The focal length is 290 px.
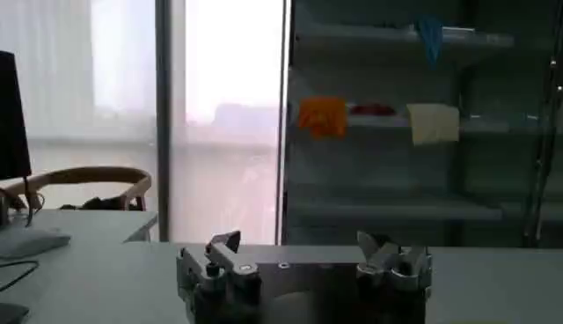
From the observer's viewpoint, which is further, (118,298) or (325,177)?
(325,177)

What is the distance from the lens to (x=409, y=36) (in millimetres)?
1148

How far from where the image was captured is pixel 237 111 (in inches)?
66.22

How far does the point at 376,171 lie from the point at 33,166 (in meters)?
2.00

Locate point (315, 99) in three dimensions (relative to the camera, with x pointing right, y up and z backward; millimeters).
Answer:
(127, 256, -1117)

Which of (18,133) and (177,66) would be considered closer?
(18,133)

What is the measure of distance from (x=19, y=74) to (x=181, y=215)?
121.9 cm

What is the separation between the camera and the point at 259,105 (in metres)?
1.67

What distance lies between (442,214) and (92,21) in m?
2.04

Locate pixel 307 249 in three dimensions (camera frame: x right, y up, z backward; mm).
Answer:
(52, -173, -601)

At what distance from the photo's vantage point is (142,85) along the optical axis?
1678 mm

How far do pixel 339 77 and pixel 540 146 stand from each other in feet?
2.87

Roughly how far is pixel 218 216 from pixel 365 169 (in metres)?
0.91

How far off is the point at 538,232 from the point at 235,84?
1553 mm

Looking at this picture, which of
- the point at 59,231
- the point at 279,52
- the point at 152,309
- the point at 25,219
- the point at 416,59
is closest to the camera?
the point at 152,309

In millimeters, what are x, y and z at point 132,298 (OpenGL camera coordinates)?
(-216, -190, -414)

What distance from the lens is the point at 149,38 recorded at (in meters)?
1.64

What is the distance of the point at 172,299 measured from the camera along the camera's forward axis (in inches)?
16.26

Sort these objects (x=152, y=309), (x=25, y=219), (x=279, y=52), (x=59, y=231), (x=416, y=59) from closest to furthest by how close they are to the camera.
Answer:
(x=152, y=309), (x=59, y=231), (x=25, y=219), (x=416, y=59), (x=279, y=52)

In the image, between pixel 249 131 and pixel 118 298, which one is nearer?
pixel 118 298

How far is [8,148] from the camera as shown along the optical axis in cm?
74.1

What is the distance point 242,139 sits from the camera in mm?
1702

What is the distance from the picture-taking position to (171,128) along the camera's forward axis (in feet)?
5.61
